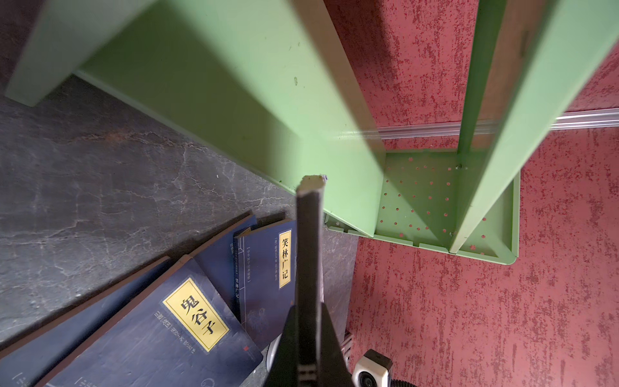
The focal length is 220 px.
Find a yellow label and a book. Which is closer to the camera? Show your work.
Yellow label: at (185, 302), depth ≈ 23.0 cm
Book: at (265, 246), depth ≈ 34.0 cm
Comparison: 23.0 < 34.0
Closer: yellow label
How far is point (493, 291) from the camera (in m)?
0.623
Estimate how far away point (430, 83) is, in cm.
58.9
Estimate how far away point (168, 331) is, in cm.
22.0
